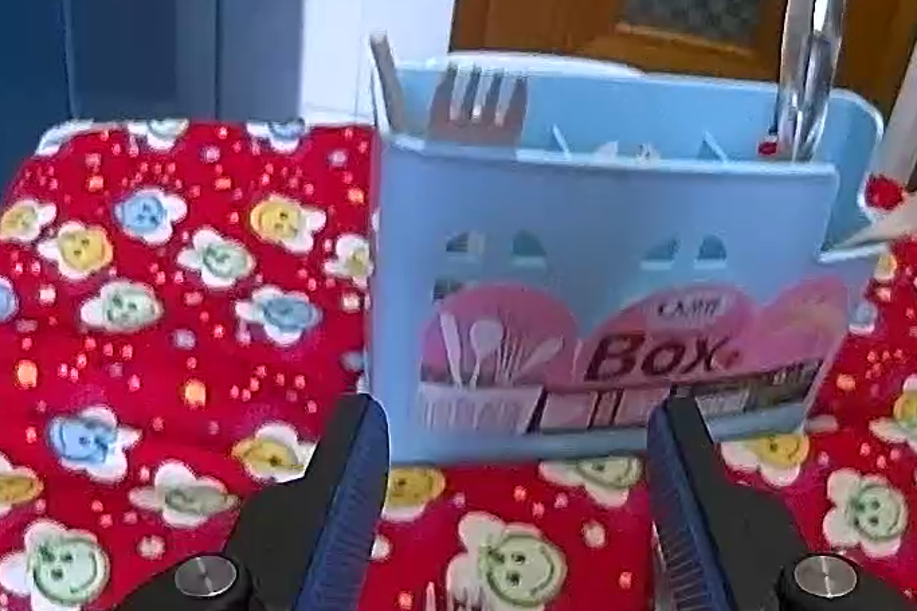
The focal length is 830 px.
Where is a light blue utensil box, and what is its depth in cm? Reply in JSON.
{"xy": [552, 286], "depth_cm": 25.6}
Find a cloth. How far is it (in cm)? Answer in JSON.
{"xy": [149, 340], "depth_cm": 32.6}
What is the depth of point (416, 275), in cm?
25.2
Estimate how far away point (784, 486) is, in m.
0.300
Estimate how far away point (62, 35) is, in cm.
72.6
